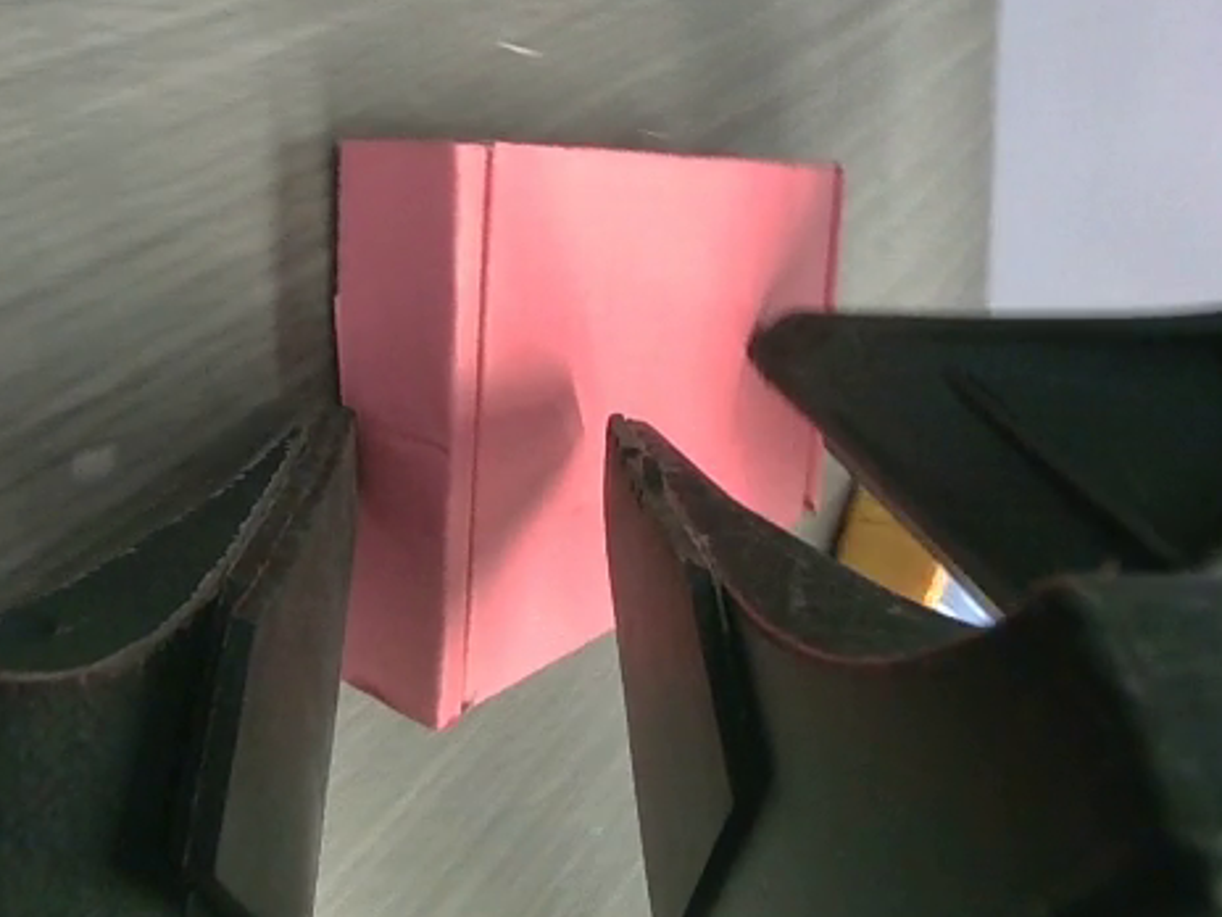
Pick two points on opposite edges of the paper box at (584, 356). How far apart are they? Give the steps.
Actual size: about 7.9 cm
Opposite edges: (577, 648), (590, 150)
Size in the image = sqrt((590 - 577)^2 + (648 - 150)^2) = 498 px
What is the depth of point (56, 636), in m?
0.070
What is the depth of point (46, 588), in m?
0.122
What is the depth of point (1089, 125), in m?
0.413
